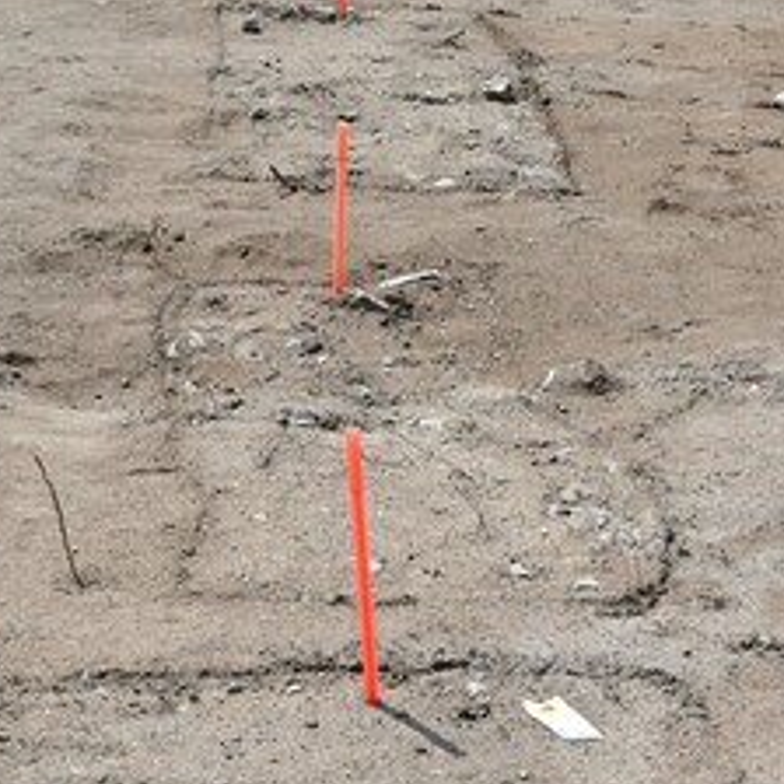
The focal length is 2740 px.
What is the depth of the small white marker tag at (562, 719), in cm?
402.3
